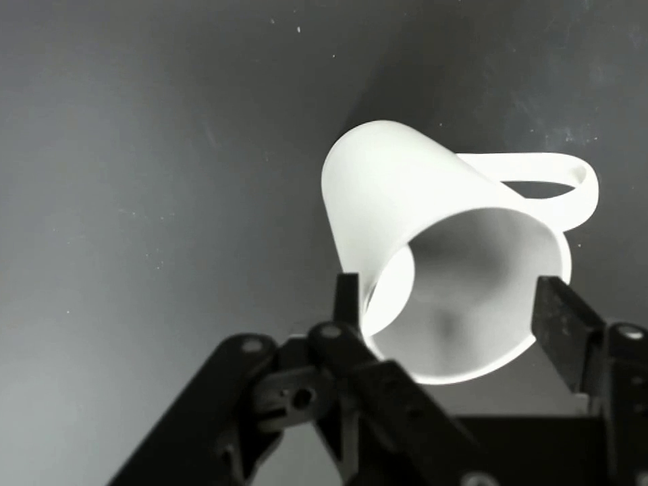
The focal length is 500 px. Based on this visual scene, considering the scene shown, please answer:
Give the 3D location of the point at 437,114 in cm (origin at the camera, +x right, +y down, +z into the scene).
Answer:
(6.6, -7.5, 28.5)

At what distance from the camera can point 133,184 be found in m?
0.273

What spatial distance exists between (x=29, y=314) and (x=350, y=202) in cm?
20.6

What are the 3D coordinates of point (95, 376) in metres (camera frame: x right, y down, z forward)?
(-0.145, 0.085, 0.329)

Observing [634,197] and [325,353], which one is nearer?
[325,353]

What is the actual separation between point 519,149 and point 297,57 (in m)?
0.151

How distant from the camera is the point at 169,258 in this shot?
29.8 cm

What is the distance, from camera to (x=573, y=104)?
0.977 ft

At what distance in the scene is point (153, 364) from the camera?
1.093 ft

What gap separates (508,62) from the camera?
27.7 cm

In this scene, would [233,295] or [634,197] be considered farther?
[634,197]

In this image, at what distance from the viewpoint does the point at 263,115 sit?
0.267 metres

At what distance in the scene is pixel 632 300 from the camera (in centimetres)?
39.4

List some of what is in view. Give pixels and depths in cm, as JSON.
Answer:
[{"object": "white cylindrical mug", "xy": [385, 182], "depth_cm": 20.2}, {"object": "small white spoon", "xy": [394, 289], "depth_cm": 18.6}]

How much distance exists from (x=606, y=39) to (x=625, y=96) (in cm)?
4.2

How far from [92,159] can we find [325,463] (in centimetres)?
29.9

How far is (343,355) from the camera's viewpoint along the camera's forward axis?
11.2 centimetres
